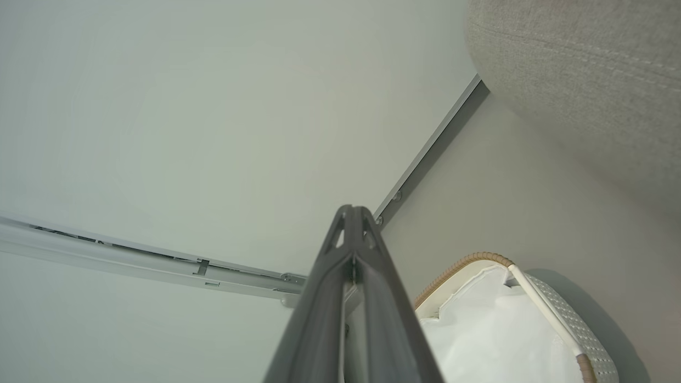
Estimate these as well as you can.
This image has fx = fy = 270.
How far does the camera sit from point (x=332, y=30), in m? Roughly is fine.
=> Looks like 0.53 metres.
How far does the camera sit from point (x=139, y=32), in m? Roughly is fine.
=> Estimated at 0.48 metres.
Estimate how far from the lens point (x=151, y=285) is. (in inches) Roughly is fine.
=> About 26 inches from the camera.
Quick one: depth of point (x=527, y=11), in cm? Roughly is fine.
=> Looks like 21 centimetres.
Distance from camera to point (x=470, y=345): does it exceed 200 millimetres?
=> yes
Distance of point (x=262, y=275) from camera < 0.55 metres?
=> no
